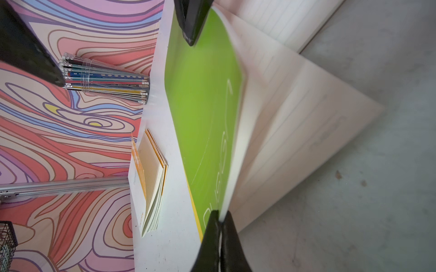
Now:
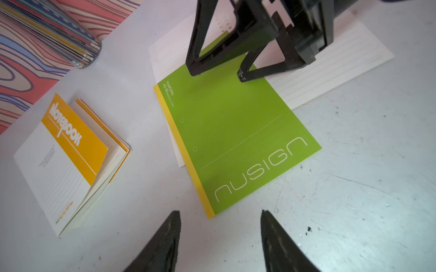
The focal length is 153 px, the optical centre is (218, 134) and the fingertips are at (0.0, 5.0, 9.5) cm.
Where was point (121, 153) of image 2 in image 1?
[161, 169]
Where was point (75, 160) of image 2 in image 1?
[141, 180]
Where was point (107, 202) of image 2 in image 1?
[162, 212]
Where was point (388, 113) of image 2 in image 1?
out of view
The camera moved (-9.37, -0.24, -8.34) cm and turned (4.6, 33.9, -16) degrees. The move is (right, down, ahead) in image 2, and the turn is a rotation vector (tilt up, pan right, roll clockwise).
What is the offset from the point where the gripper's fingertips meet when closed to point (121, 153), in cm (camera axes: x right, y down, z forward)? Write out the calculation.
Same point in image 1: (161, 169)
Lens distortion: small
Corrected for the turn = (161, 169) rotated by (-4.6, -33.9, 16) degrees = (-17, 162)
Shift in x = -17 − 121 = -138 px
Pixels from centre = -17 − 218 = -235 px
Depth = (focal length × move right − pixels from centre × move ahead) / shift = (153 × (-9.37) − (-235) × (-8.34)) / (-138) = (-1433.61 − 1959.9) / (-138) = -3393.51 / (-138) = 24.6 cm
Right of the camera ≈ -15.8 cm
Down from the camera ≈ 2.9 cm
From the fingertips = (right, down, depth) − fingertips = (-15.8, 2.9, 24.6) − (0.0, 5.0, 9.5) = (-15.8, -2.1, 15.1) cm
Between the fingers? no
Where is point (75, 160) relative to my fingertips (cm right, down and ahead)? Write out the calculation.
Same point in image 1: (141, 180)
Lens distortion: small
Corrected for the turn = (141, 180) rotated by (-4.6, -33.9, 16) degrees = (-91, 176)
Shift in x = -91 − 75 = -166 px
Pixels from centre = -91 − 218 = -309 px
Depth = (focal length × move right − pixels from centre × move ahead) / shift = (153 × (-9.37) − (-309) × (-8.34)) / (-166) = (-1433.61 − 2577.06) / (-166) = -4010.67 / (-166) = 24.2 cm
Right of the camera ≈ -22.8 cm
Down from the camera ≈ 3.9 cm
From the fingertips = (right, down, depth) − fingertips = (-22.8, 3.9, 24.2) − (0.0, 5.0, 9.5) = (-22.8, -1.1, 14.7) cm
Between the fingers? no
